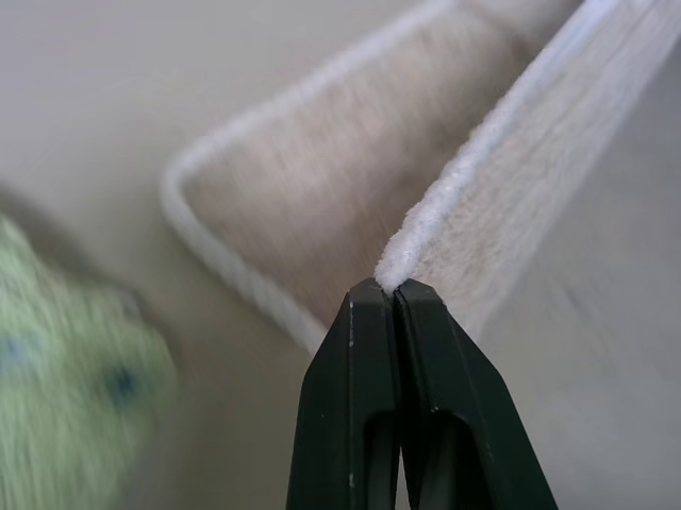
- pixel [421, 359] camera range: 66 millimeters
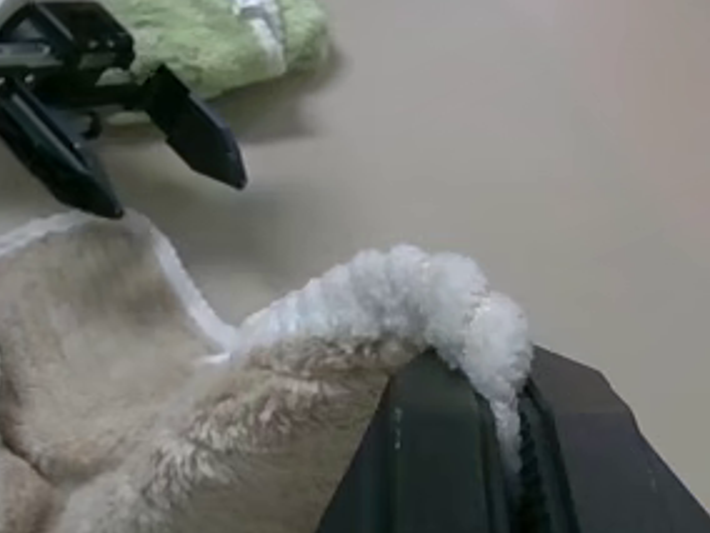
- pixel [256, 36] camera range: 520 millimeters
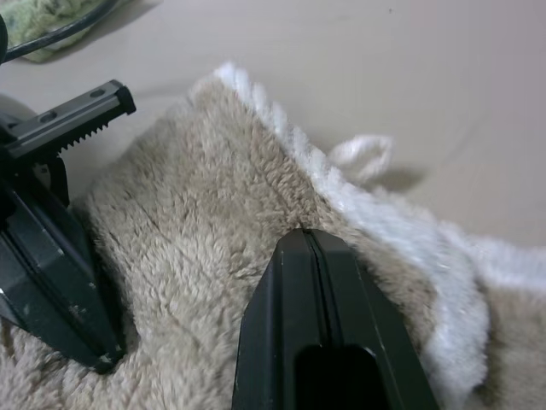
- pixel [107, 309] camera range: 88 millimeters
